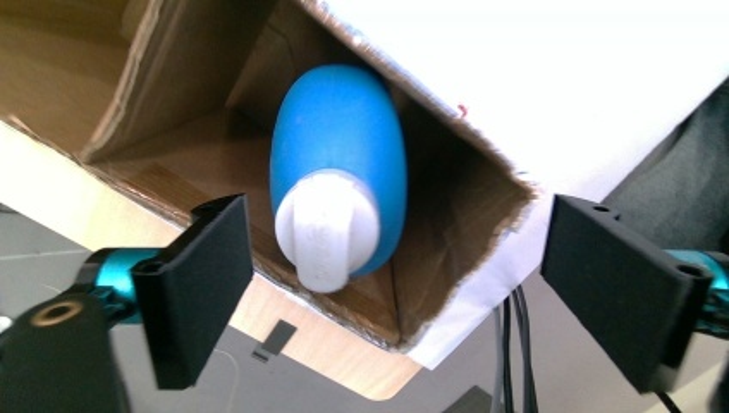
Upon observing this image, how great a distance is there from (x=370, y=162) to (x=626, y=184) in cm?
37.1

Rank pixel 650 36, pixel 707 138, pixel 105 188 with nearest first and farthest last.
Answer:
pixel 650 36 < pixel 105 188 < pixel 707 138

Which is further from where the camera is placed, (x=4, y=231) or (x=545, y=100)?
(x=4, y=231)

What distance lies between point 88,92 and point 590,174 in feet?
1.135

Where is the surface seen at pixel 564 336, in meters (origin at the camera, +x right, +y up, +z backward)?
(0.621, -0.403, -1.152)

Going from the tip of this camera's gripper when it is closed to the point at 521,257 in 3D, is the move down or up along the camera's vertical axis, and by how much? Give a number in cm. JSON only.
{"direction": "down", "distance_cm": 3.8}

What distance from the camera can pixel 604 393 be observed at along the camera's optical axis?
123.1 centimetres

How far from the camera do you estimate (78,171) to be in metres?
0.331

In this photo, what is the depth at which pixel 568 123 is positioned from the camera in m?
0.291

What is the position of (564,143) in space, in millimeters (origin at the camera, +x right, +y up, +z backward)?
(159, 50, -296)

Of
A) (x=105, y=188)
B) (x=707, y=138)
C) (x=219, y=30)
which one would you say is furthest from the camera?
(x=707, y=138)

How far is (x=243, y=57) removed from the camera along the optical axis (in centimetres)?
26.4

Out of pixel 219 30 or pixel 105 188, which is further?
pixel 105 188

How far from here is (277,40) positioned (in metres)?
0.275

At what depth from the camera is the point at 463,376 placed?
119.5 centimetres

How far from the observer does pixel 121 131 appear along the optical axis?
143 mm

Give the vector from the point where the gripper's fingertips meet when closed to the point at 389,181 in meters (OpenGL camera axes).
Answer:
(-0.001, 0.016, -0.021)

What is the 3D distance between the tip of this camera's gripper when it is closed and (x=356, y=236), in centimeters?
1.2

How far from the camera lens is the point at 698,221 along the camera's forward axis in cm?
38.1

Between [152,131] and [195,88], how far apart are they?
3.9 cm

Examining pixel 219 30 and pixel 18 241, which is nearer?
pixel 219 30

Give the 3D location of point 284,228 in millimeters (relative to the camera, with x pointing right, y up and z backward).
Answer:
(-21, -6, -99)

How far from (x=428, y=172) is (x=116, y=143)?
0.681 feet

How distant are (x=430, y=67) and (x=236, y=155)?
15.5 centimetres

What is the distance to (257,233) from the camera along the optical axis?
17.2 centimetres

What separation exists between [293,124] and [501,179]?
9.7 centimetres

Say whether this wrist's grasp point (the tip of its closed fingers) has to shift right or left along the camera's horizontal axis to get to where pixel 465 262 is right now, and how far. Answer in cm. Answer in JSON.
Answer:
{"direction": "right", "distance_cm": 3.4}
